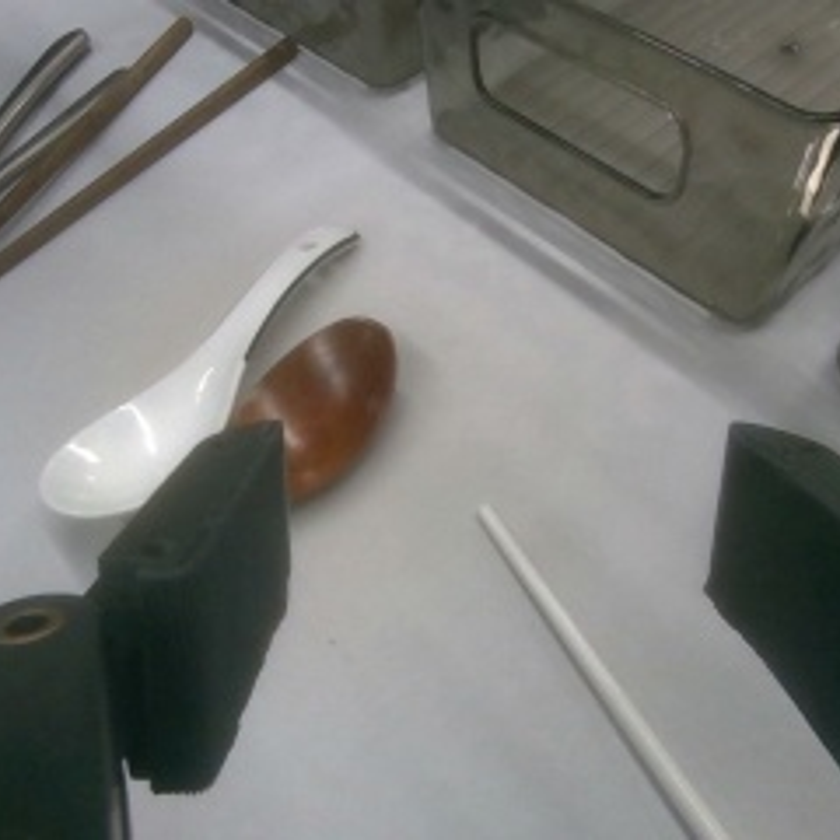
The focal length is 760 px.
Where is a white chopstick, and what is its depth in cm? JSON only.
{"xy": [652, 754], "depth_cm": 17.2}
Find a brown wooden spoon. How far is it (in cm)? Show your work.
Pixel: (323, 393)
Edge pixels: (288, 353), (367, 447)
Size in the image = sqrt((367 - 288)**2 + (447 - 353)**2) = 123 px
True size ~ 3.7 cm
Distance = focal length * true size / size in the image = 760 * 3.7 / 123 = 22.9 cm
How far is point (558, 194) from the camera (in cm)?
25.8
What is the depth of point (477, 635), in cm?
19.2
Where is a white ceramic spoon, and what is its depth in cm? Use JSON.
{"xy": [117, 460], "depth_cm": 21.4}
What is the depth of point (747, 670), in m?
0.181
